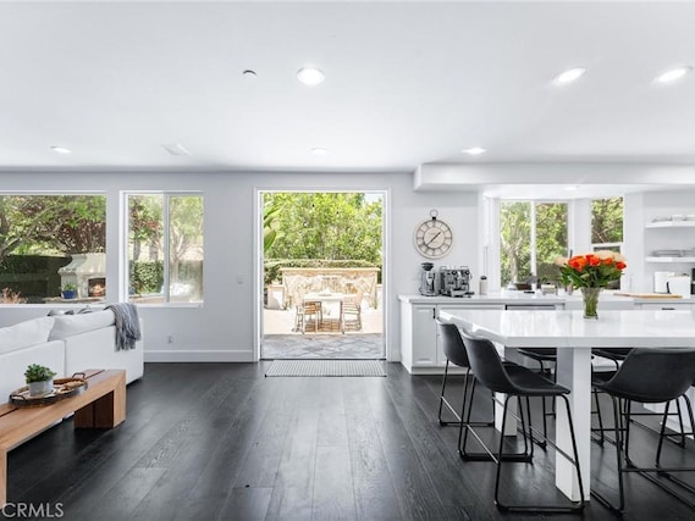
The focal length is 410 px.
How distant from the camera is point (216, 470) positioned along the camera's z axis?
2.44 m

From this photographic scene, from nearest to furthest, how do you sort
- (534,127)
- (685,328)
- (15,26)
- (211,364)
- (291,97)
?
(15,26)
(685,328)
(291,97)
(534,127)
(211,364)

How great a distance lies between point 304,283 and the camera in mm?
9872

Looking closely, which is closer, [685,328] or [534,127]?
[685,328]

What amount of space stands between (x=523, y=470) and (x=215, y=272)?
408 centimetres

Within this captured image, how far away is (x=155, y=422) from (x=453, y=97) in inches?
133

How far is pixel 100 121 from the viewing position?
3399 millimetres

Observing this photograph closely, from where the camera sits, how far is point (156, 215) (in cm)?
539

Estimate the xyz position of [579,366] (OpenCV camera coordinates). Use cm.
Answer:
(124, 57, 221)

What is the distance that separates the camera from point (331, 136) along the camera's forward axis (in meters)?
3.79

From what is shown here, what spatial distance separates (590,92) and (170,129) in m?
3.37

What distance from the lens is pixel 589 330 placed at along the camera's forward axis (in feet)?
7.72

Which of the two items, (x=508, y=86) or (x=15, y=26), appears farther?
(x=508, y=86)

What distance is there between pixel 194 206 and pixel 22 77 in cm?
281

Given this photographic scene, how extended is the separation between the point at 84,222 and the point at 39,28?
394 centimetres

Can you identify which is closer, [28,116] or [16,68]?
[16,68]

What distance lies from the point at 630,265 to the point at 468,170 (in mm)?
2644

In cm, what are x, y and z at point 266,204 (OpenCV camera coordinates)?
(-188, -131, 940)

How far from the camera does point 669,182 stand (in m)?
4.91

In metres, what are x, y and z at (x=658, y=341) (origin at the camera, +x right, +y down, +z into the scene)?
(1.61, 0.42, 2.15)

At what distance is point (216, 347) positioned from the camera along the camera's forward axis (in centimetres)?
523

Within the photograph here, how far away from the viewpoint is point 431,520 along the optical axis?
1996 mm

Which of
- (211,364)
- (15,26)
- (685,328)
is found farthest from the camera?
(211,364)
